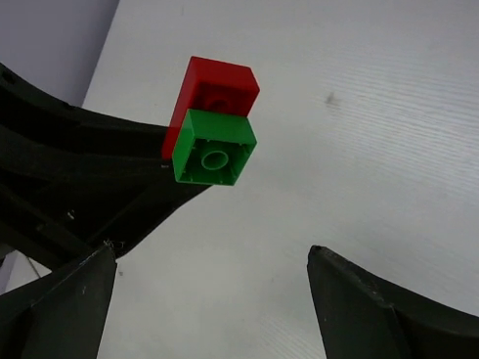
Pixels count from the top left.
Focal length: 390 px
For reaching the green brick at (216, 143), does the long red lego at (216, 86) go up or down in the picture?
Down.
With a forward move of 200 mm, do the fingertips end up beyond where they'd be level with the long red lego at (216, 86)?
Yes.
